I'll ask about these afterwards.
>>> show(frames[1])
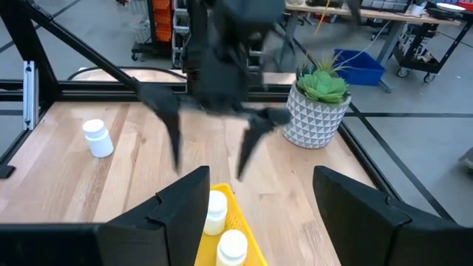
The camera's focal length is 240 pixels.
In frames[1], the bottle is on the left.
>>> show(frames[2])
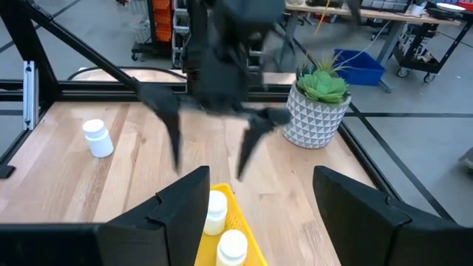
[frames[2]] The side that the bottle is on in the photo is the left.
